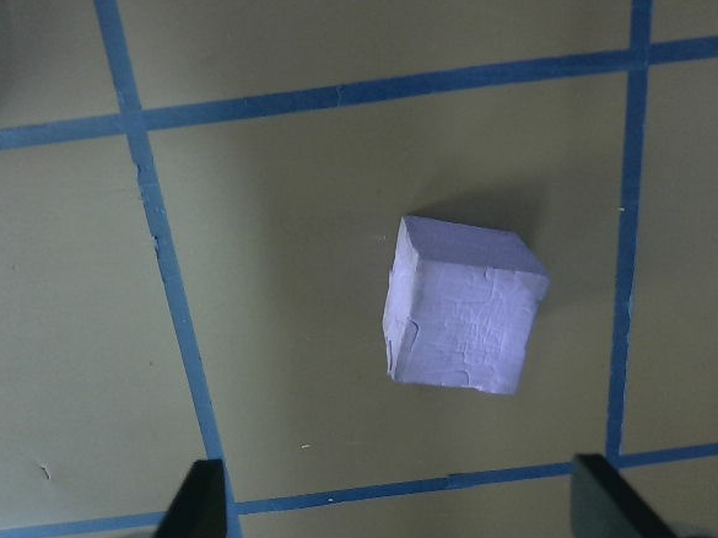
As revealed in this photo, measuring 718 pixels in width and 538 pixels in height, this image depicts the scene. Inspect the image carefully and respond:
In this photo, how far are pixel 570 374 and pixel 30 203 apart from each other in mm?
305

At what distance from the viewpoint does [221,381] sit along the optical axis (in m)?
0.323

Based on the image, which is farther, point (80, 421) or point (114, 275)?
point (80, 421)

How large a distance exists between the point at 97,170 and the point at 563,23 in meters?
0.233

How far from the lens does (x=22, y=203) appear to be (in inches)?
11.03

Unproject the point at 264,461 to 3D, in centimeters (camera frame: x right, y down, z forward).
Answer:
(-5.7, 11.6, 34.4)

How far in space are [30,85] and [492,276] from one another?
229 millimetres

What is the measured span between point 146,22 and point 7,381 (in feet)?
0.694

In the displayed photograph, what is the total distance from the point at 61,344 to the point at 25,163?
9.9 centimetres

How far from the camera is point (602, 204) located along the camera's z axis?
0.294 meters

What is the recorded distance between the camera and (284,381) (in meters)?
0.325

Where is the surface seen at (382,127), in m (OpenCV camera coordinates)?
(0.011, -0.069, 0.275)

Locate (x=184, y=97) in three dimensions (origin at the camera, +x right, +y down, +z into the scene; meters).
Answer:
(-0.082, -0.081, 0.266)

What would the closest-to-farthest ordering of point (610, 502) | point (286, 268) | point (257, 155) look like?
point (610, 502)
point (257, 155)
point (286, 268)

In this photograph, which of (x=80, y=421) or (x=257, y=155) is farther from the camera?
(x=80, y=421)

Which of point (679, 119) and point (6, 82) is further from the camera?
point (679, 119)

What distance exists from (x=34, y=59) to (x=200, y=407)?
19.9 centimetres

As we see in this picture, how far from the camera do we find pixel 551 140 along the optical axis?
0.923ft

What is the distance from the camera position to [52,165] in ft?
0.900

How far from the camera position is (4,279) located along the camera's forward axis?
295 mm

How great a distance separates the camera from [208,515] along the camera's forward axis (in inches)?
5.03

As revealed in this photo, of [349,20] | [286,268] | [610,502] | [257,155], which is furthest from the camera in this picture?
[286,268]

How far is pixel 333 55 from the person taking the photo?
262mm
